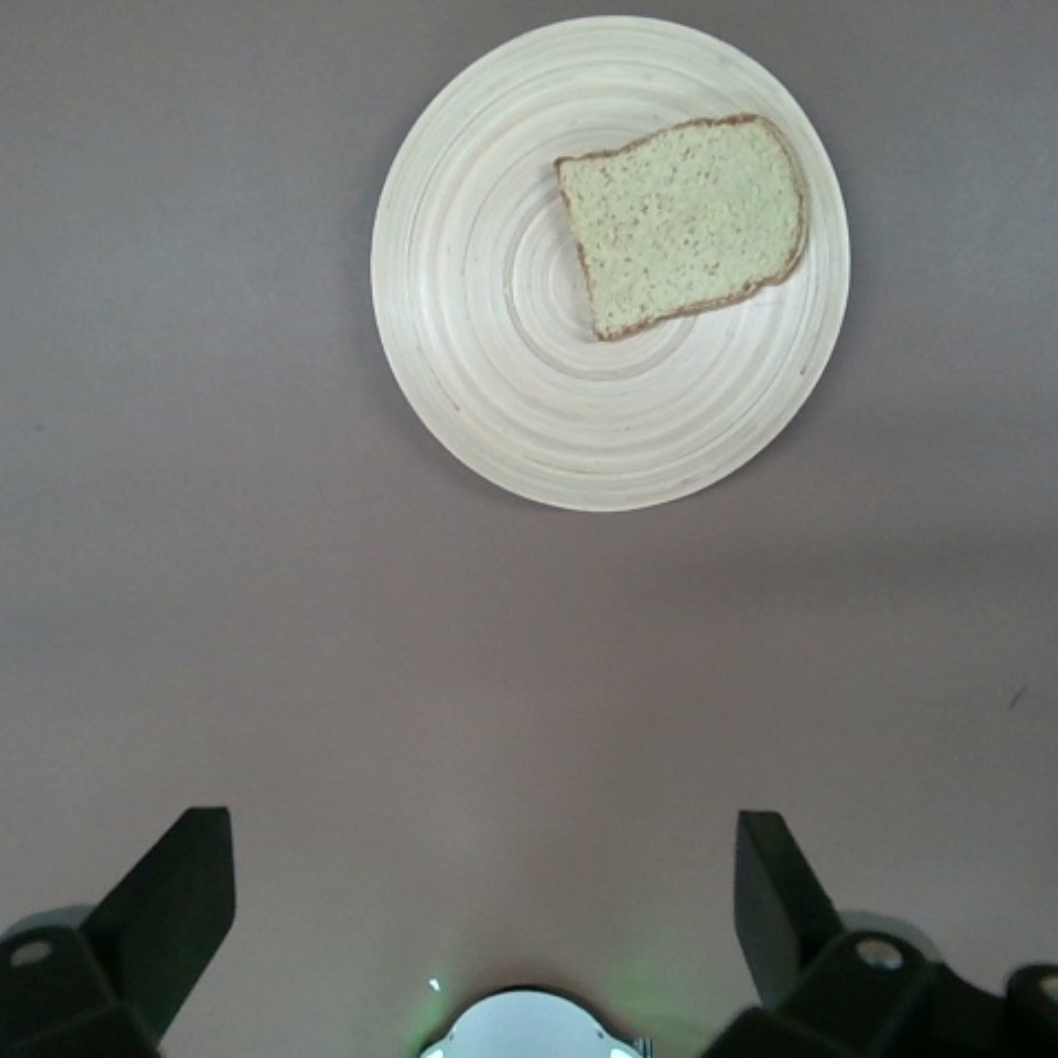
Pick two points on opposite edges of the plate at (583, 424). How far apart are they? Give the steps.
Physical span ≈ 30.4 cm
Edge pixels: (371, 264), (847, 264)
Span in the image = 847 − 371 = 476 px
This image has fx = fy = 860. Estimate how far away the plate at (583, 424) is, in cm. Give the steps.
Distance = focal length × physical span / span in the image = 860 × 30.4 / 476 = 54.9 cm
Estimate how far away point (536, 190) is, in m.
0.56
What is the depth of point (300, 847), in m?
0.69
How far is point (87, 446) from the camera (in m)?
0.62
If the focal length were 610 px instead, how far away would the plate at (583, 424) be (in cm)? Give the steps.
Distance = focal length × physical span / span in the image = 610 × 30.4 / 476 = 39.0 cm
